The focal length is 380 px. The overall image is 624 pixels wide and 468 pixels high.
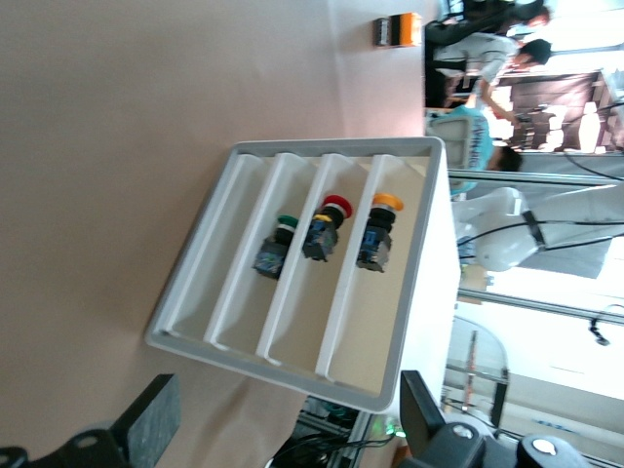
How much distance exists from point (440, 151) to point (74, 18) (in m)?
0.362

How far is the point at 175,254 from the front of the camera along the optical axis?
465 mm

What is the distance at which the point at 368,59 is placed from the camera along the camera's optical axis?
0.927m

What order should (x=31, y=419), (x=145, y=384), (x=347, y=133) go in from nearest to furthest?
(x=31, y=419)
(x=145, y=384)
(x=347, y=133)

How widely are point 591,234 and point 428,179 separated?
0.594m

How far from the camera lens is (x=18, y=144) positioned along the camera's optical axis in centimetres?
30.3

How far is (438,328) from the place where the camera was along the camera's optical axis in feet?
1.526

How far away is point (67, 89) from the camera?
0.331 metres

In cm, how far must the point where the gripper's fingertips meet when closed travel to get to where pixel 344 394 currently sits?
17.2

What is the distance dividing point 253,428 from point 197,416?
16.5cm

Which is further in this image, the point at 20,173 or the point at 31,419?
the point at 31,419

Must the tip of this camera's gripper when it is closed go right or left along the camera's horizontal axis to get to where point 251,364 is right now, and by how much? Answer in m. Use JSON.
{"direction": "left", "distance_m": 0.051}

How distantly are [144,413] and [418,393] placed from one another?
0.090 meters

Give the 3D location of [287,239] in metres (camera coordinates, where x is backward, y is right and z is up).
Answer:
(-0.467, -0.034, -0.001)

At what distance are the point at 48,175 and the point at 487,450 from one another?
0.375 meters

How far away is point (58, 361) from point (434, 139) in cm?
43.1

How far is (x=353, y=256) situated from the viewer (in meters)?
0.379

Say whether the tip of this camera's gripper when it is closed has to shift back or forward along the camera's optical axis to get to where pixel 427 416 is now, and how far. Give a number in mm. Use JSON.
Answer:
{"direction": "back", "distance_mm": 49}

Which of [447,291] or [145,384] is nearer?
[145,384]

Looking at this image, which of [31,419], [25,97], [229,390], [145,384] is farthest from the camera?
[229,390]

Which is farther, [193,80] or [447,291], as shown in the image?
[447,291]

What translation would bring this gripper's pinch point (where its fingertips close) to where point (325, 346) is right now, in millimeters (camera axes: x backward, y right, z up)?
(-182, 20, -37)

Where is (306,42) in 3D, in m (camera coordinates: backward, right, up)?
(-0.669, -0.015, 0.349)

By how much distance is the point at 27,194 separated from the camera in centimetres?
31.4

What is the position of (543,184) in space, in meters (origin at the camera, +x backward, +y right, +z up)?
(-1.391, 0.848, 0.199)

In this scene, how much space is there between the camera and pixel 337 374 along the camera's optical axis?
13.40 inches

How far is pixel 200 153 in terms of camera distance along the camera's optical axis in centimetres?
47.9
